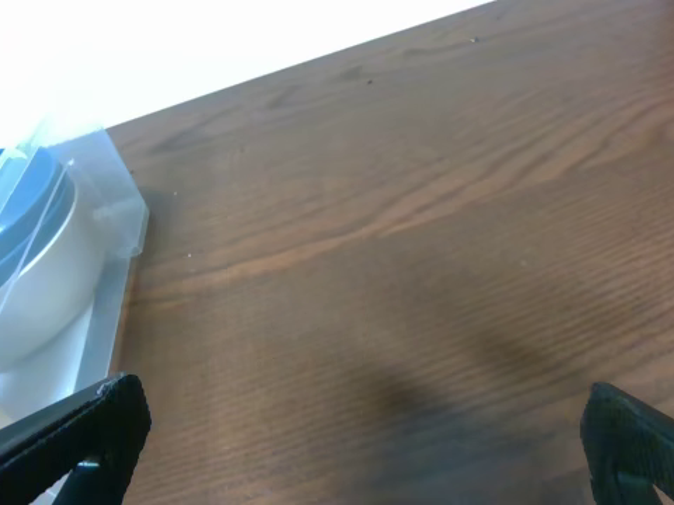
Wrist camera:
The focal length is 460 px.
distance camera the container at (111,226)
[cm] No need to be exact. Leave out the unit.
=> 37
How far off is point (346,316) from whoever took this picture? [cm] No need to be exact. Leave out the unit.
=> 29
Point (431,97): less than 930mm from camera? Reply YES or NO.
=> YES
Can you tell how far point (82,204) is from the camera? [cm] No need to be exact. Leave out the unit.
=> 33
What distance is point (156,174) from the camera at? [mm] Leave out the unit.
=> 485
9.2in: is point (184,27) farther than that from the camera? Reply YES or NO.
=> YES
